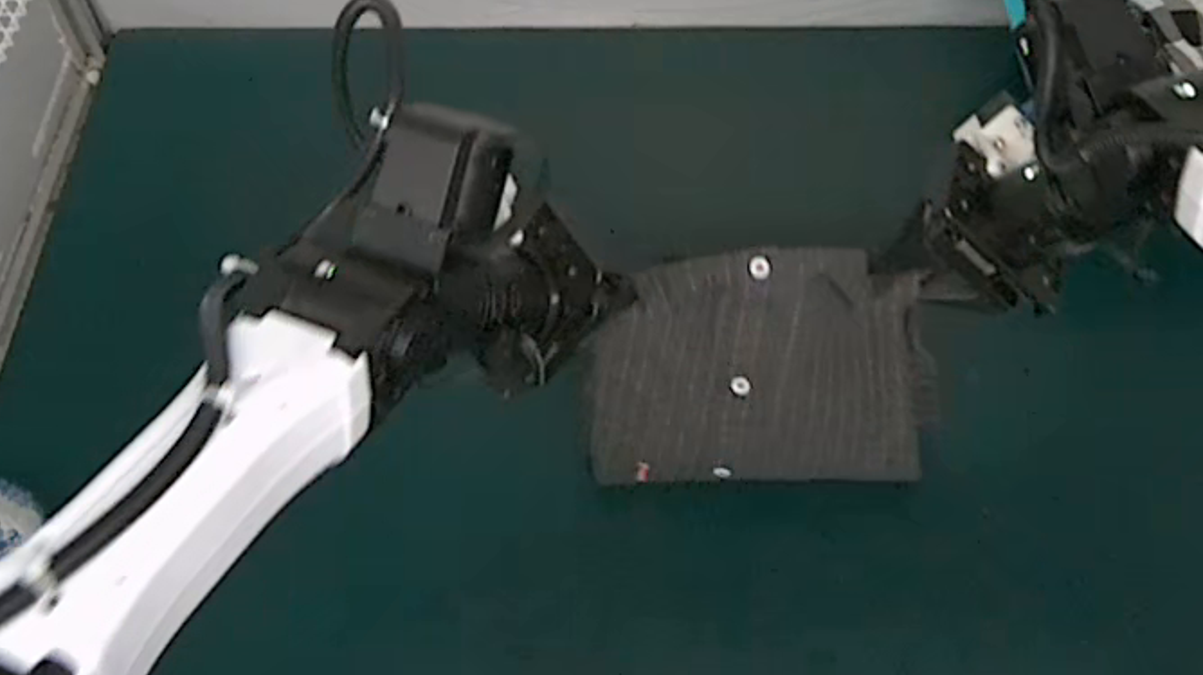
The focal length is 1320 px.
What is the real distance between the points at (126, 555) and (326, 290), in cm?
15.5
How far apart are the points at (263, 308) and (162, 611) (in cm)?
14.3
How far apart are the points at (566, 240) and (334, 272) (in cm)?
16.7
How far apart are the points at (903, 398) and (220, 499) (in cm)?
50.8
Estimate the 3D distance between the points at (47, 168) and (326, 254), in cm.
72.0
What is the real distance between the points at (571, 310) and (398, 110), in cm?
15.7
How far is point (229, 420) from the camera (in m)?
0.524
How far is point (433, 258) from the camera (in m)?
0.641
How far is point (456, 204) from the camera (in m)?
0.652
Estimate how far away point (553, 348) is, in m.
0.747
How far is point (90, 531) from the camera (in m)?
0.470
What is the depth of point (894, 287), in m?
0.831
